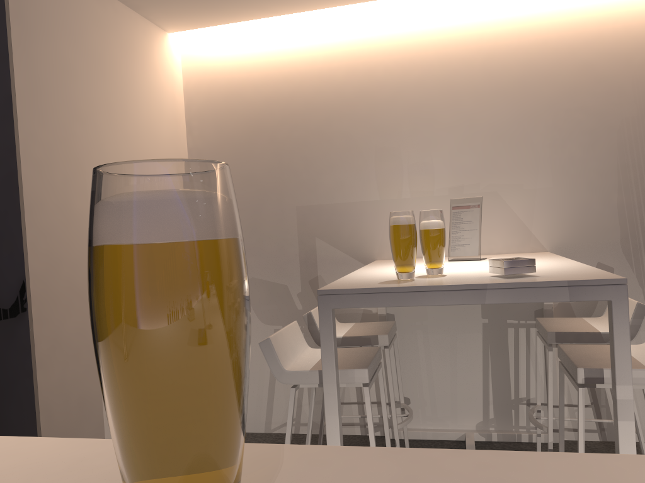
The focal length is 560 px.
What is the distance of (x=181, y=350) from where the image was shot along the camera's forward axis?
33cm

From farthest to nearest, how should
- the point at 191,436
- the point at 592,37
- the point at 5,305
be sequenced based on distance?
the point at 592,37, the point at 5,305, the point at 191,436

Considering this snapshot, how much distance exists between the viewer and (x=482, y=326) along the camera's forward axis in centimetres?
330

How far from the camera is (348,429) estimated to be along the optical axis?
3.51m

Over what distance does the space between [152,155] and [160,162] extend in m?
3.09

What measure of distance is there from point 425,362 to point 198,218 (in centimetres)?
321

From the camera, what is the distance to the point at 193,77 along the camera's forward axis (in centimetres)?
366

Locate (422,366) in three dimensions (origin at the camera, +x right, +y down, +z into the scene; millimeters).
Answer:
(609, 758, 3386)

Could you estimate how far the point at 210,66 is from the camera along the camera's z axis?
3634mm

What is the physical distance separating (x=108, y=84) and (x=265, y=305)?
5.27 feet

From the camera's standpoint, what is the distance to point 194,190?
34 centimetres

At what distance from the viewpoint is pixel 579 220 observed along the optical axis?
315 cm

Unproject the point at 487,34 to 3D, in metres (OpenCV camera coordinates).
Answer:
(0.95, -1.20, 3.23)

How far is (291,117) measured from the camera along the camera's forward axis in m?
3.52

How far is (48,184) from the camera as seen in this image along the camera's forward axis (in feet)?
7.90

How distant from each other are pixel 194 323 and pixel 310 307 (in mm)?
3220

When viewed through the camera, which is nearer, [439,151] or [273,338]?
[273,338]

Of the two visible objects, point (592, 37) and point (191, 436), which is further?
point (592, 37)

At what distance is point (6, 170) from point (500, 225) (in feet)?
8.28

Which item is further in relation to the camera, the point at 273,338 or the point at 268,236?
the point at 268,236

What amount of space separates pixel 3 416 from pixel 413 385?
218 centimetres

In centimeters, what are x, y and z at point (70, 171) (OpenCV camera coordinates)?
(-115, -32, 255)

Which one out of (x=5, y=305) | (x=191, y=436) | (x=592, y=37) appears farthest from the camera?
(x=592, y=37)
